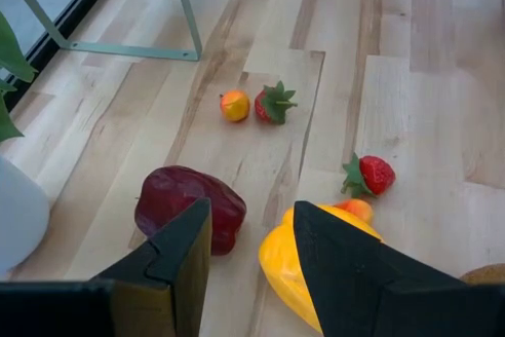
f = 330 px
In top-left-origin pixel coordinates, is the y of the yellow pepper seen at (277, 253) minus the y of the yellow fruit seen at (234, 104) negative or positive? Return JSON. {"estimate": "positive"}
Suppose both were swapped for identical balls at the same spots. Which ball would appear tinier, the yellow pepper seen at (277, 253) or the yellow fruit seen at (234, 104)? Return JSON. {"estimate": "the yellow fruit"}
